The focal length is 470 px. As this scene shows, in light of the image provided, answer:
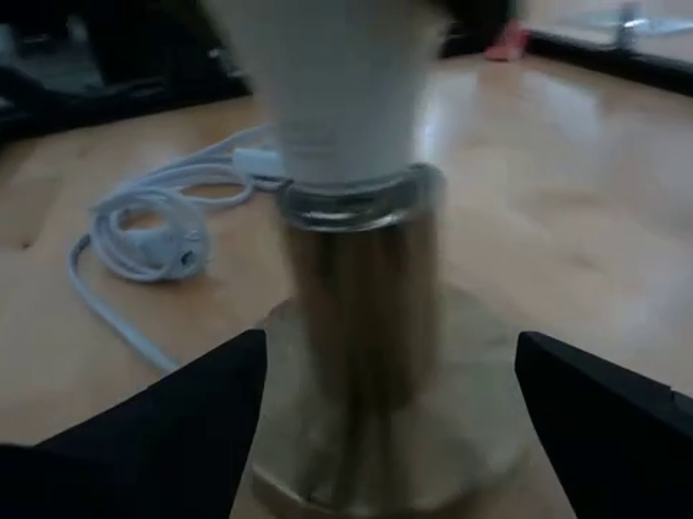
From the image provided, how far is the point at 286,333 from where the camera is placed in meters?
0.185

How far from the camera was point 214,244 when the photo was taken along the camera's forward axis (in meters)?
0.259

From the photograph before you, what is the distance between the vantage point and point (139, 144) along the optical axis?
1.344 ft

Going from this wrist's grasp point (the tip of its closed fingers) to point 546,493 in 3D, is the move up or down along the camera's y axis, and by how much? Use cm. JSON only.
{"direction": "down", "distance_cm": 4.5}

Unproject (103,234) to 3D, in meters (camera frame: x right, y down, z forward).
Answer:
(-0.140, -0.014, 0.269)

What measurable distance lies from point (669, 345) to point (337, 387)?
4.68 inches

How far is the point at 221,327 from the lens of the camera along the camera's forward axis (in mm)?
201

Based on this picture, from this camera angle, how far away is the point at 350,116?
101 millimetres

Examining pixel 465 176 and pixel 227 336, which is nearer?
pixel 227 336

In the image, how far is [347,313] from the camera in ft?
0.426

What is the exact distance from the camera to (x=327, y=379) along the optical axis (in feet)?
0.486

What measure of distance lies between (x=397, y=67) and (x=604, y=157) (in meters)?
0.249

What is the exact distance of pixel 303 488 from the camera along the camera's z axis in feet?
0.430

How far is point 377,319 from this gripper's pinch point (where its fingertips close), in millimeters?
22

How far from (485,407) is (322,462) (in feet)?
0.177

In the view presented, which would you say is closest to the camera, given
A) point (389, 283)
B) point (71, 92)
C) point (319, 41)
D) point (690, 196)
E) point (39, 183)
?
point (319, 41)

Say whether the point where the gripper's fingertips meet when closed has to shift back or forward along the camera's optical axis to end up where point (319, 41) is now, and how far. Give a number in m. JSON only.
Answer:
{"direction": "back", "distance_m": 0.021}

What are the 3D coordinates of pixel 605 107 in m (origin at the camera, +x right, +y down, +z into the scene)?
(0.201, -0.118, 0.360)

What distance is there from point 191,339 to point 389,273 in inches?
4.35

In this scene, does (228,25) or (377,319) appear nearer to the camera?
(228,25)

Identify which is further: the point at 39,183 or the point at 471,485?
the point at 39,183

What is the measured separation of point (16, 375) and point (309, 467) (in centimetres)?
13.6

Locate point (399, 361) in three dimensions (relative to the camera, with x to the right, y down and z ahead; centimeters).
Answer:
(1.6, 3.1, 14.1)

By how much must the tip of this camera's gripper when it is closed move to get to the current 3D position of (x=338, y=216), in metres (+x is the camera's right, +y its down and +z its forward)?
(-0.013, -0.029, 0.004)

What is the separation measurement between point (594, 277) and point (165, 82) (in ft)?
1.492

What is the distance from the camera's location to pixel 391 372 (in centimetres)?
14.2

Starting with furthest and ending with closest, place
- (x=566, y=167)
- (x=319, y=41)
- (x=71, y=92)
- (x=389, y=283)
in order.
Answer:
(x=71, y=92), (x=566, y=167), (x=389, y=283), (x=319, y=41)
